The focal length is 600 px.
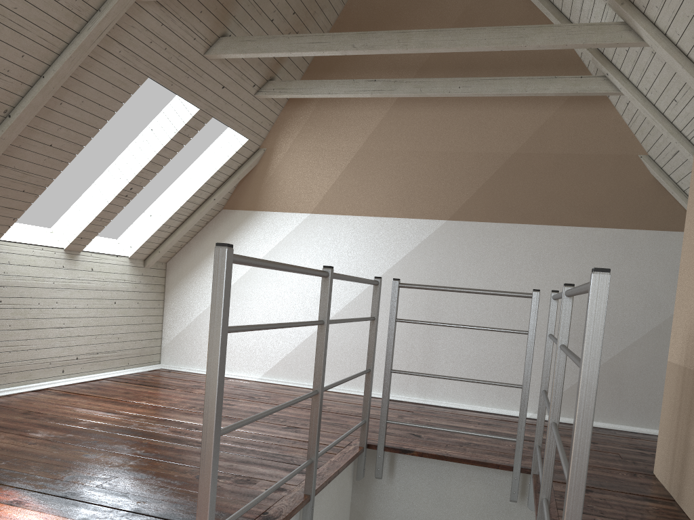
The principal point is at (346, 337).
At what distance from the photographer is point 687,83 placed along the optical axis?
95.8 inches

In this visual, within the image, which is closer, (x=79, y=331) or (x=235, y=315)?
(x=79, y=331)

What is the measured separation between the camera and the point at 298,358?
4.49m

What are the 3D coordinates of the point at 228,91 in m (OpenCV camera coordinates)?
(-0.68, -1.41, 3.42)

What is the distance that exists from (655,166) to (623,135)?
27cm

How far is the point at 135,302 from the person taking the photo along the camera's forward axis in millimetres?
4434

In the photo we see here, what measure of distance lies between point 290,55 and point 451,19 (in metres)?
1.03

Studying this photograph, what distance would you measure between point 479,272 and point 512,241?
11.7 inches

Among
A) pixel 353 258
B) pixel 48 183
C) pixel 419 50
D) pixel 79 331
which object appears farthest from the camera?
pixel 353 258

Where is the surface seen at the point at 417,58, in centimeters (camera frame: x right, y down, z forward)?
(41, -165, 352)

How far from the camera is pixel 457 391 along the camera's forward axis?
417 cm

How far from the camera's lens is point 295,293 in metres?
4.48

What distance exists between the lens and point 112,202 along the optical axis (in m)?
3.60

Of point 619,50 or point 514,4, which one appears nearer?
point 619,50

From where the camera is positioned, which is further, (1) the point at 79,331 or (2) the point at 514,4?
(1) the point at 79,331

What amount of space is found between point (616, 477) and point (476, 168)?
2.09m

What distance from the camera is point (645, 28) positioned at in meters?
2.41

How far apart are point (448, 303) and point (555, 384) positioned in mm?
2298

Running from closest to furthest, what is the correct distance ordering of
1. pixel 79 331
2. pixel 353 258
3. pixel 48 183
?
pixel 48 183
pixel 79 331
pixel 353 258

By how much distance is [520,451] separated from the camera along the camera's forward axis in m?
2.74

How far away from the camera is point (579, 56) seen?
327 centimetres

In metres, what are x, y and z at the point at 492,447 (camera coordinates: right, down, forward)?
(0.75, 0.57, 3.08)

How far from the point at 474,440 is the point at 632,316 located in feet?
4.85
